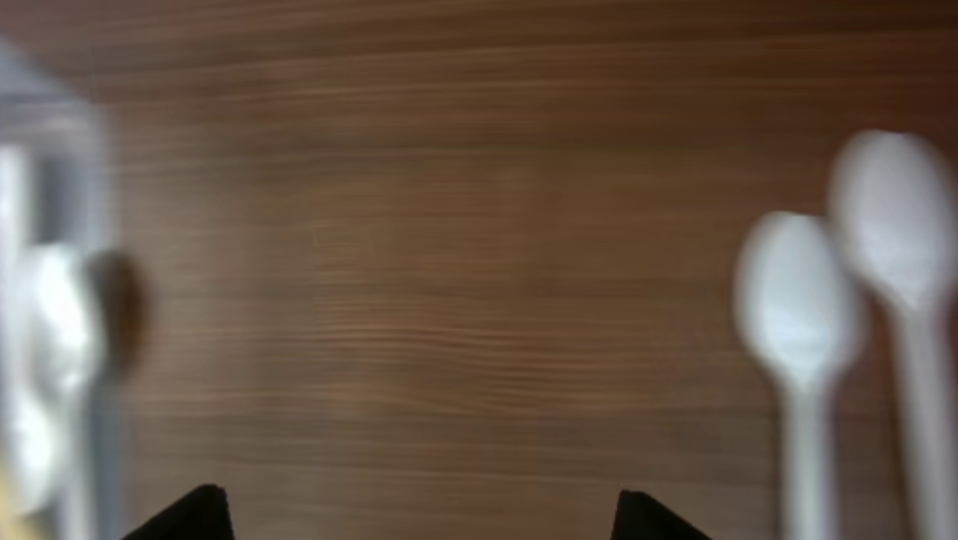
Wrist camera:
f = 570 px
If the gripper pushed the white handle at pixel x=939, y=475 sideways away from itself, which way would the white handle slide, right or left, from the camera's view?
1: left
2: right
2
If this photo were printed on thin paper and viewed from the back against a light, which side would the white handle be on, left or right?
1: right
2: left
2
